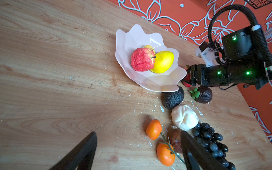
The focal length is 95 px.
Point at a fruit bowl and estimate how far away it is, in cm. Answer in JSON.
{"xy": [154, 83], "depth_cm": 30.8}
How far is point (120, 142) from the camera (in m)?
0.210
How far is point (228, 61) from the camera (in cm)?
26.5
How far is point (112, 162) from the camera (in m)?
0.188
